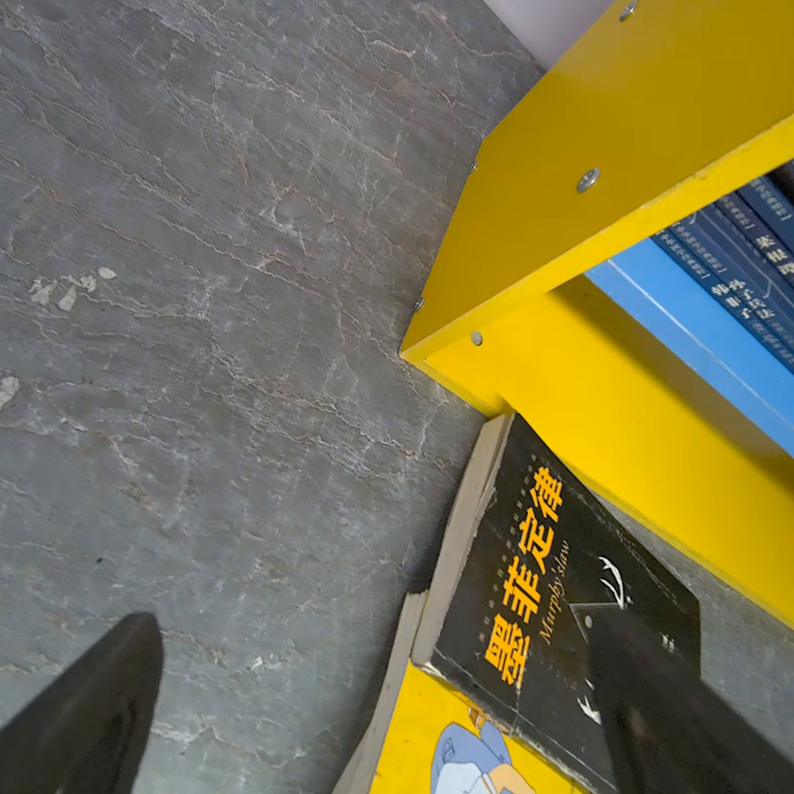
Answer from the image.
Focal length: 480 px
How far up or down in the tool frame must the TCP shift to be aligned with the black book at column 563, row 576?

down by 14.8 centimetres

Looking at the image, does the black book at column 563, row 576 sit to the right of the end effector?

yes

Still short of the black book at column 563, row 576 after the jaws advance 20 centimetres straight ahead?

no

